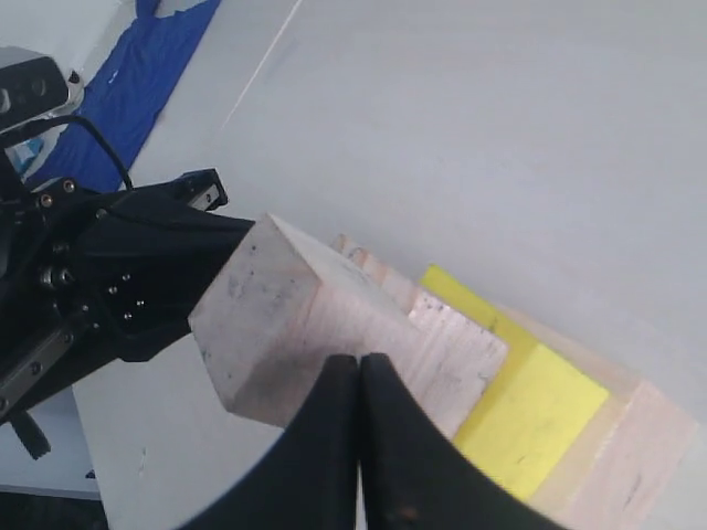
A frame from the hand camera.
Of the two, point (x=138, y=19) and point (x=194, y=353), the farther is point (x=138, y=19).
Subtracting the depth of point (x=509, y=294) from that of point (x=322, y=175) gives 21.0cm.
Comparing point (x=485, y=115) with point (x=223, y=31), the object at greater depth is point (x=223, y=31).
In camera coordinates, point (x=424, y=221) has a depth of 43.5cm.
